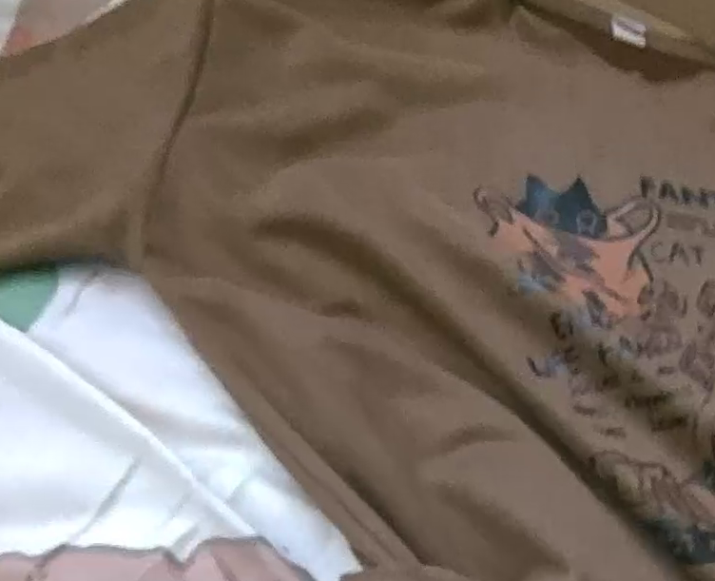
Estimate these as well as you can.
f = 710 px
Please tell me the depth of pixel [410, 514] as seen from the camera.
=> 21 cm.
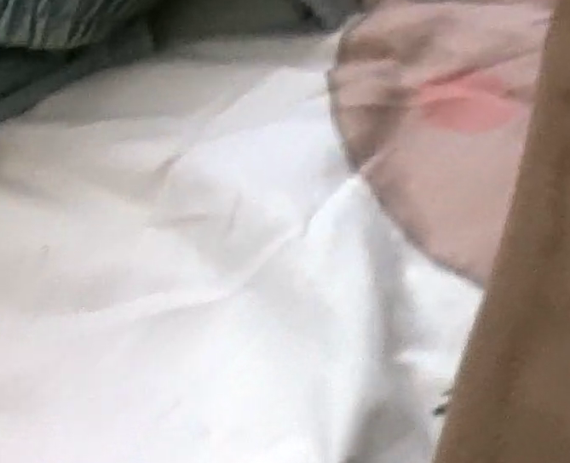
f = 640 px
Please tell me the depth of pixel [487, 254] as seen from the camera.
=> 18 cm.
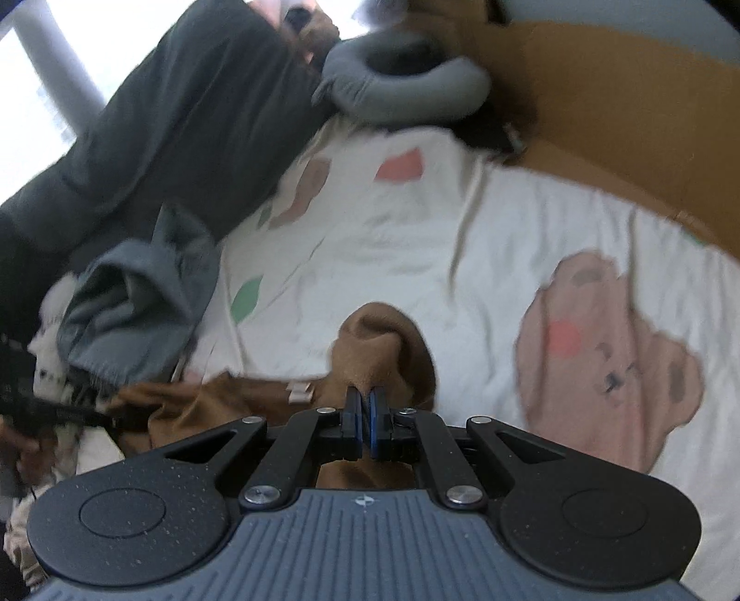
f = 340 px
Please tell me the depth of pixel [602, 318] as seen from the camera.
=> 25 cm.
